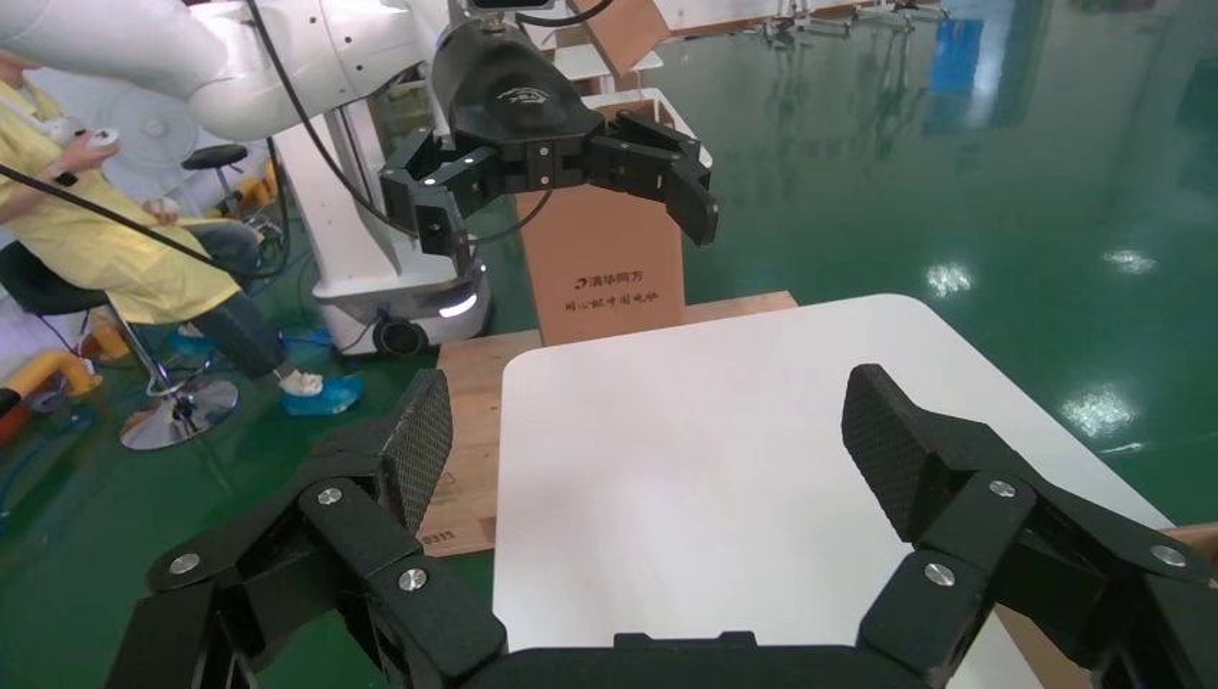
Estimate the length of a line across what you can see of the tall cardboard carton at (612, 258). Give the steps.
Physical size ≈ 32.1 cm
Opposite edges: (528, 272), (681, 248)
Size in the image = √((681 - 528)² + (272 - 248)²) = 155 px
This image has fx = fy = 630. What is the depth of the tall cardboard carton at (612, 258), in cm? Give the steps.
Depth = focal length × physical size / size in the image = 630 × 32.1 / 155 = 130.5 cm
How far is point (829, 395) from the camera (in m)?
0.623
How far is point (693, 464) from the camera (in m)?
0.569
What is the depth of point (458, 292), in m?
1.790
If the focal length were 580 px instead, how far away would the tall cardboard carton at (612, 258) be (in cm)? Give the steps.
Depth = focal length × physical size / size in the image = 580 × 32.1 / 155 = 120.1 cm
